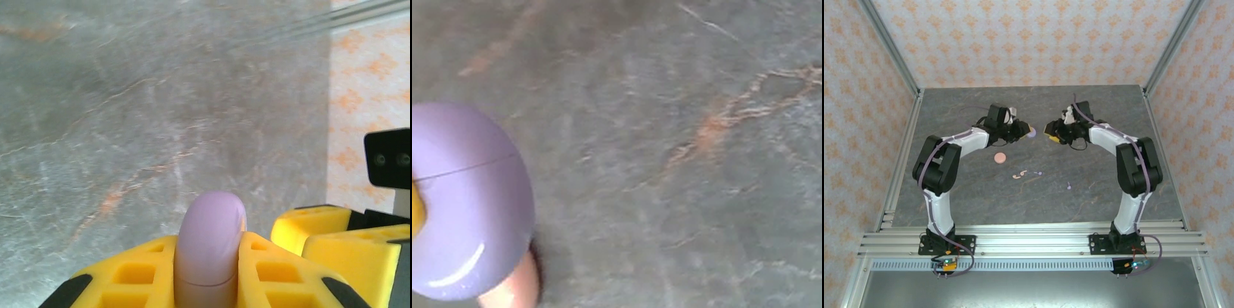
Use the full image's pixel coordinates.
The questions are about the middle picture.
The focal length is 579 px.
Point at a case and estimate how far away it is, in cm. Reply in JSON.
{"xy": [454, 189], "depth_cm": 13.1}
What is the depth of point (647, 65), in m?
0.211
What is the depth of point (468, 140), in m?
0.134
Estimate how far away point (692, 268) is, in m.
0.208
